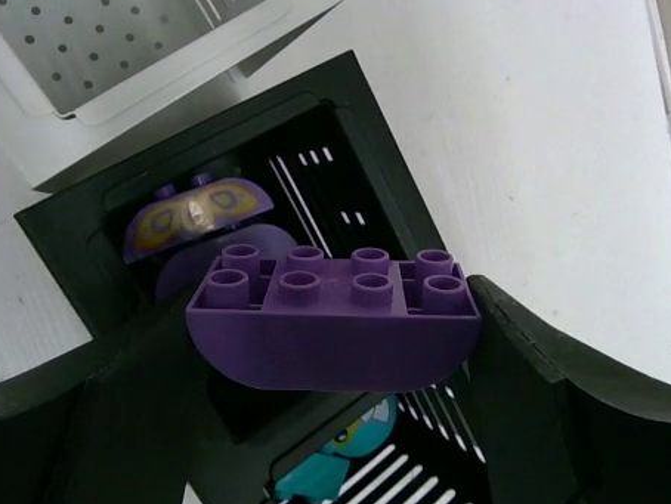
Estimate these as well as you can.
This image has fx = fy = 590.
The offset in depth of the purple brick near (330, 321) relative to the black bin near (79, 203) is -0.026 m.
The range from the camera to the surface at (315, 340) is 0.128 m.
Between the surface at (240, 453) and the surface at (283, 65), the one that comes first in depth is the surface at (240, 453).
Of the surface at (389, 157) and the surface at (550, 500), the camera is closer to the surface at (550, 500).
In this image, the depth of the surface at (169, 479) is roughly 0.115 m.
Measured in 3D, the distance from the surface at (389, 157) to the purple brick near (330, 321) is 0.078 m.
